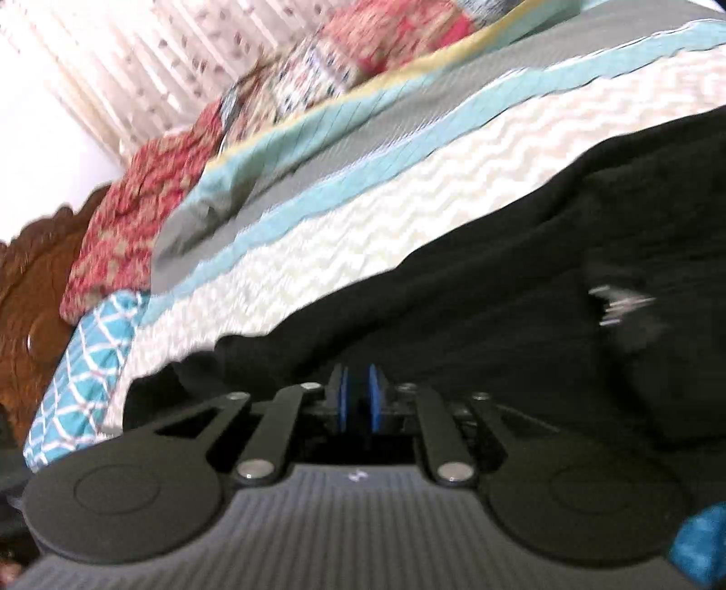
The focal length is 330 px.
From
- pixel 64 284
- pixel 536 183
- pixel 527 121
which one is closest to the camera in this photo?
pixel 536 183

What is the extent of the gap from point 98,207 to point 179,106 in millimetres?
537

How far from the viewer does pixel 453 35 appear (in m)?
0.45

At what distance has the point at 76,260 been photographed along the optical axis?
2.987ft

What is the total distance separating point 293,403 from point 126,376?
726mm

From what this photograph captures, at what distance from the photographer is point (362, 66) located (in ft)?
1.65

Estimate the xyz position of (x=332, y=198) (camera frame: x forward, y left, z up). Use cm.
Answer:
(44.5, 2.9, 12.6)

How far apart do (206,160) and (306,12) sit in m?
0.68

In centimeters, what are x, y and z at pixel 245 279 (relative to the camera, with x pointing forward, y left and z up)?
(46.1, 15.4, 1.8)

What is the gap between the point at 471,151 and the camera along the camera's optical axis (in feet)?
1.01

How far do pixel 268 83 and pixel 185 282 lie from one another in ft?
1.83

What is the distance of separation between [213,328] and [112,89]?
1.44m

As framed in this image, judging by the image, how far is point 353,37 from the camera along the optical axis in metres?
0.50

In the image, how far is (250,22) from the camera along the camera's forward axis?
0.91m

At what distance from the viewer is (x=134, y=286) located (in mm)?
788

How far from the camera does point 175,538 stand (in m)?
0.03

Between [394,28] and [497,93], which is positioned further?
[394,28]

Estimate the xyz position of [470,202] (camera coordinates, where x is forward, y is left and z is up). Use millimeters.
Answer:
(268, -98, 76)

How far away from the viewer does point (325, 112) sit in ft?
1.73

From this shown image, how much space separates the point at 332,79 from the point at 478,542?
64.9cm

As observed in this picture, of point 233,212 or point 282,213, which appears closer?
point 282,213

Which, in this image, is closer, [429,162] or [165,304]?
[429,162]

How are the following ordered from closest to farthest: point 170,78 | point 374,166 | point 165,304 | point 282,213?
1. point 374,166
2. point 282,213
3. point 165,304
4. point 170,78
